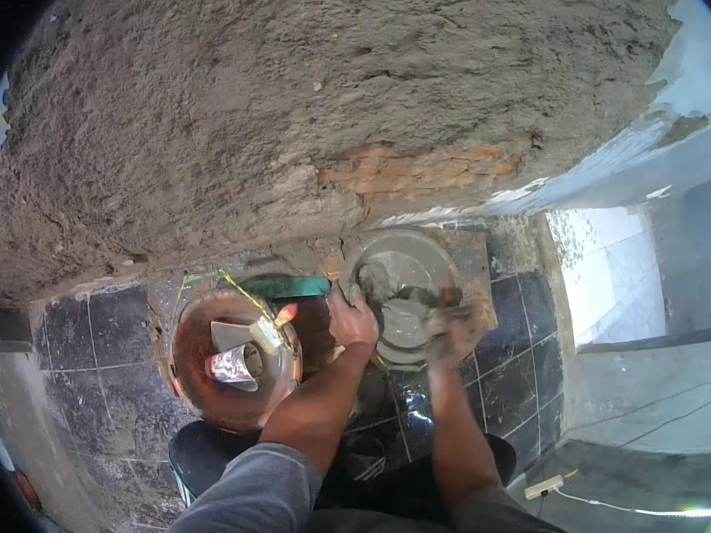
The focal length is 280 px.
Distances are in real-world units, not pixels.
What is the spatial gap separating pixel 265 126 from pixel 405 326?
19.38 inches

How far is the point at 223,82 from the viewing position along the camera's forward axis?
198 millimetres

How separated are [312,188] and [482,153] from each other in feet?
1.16

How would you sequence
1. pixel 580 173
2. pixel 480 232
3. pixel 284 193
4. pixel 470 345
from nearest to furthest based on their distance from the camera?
pixel 470 345
pixel 284 193
pixel 580 173
pixel 480 232

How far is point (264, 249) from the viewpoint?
71.9 cm

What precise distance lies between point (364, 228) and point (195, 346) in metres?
0.53

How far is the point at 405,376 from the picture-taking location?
0.72 metres

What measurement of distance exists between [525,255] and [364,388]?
2.682ft

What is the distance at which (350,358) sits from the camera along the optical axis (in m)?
0.47

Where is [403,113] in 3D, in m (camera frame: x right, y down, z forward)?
(0.059, -0.202, 0.318)

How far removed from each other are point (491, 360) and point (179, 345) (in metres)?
0.92

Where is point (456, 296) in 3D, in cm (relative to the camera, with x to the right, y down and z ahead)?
(24.0, 7.0, 61.8)

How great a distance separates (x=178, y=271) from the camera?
0.65m

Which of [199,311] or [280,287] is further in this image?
[280,287]

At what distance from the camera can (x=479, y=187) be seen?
2.155 ft

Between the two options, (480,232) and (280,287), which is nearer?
(280,287)

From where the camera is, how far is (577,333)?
0.90 m

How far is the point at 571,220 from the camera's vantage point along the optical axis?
1.02m

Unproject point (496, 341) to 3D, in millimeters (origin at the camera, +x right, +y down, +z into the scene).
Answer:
(494, 266, 850)

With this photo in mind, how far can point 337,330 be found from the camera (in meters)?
0.54

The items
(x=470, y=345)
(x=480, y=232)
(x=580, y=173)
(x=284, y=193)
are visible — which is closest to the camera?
(x=470, y=345)

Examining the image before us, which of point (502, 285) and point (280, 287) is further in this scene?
point (502, 285)

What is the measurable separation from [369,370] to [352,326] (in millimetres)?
269
